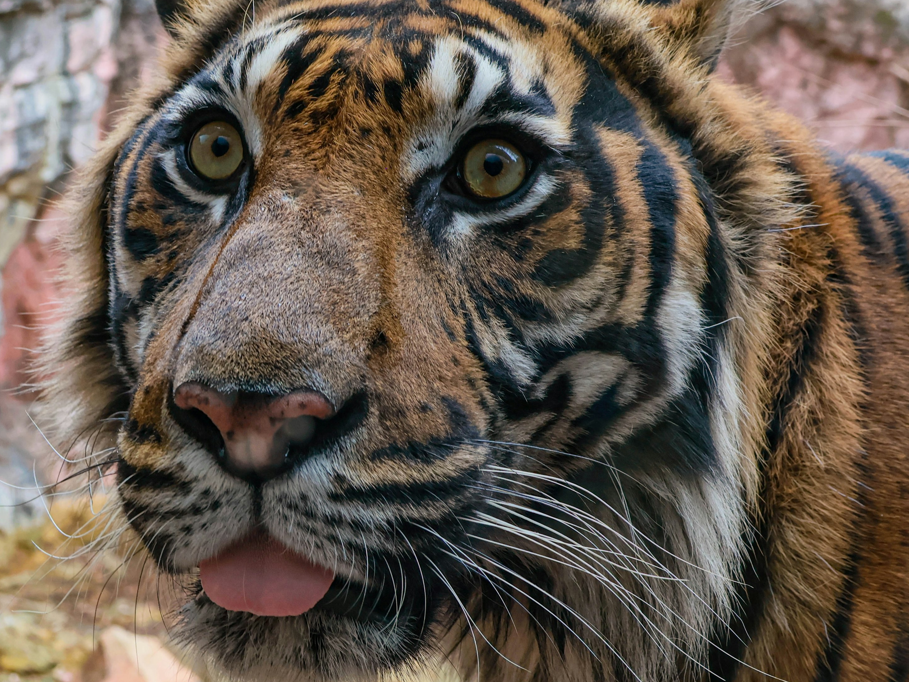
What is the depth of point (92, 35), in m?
5.227
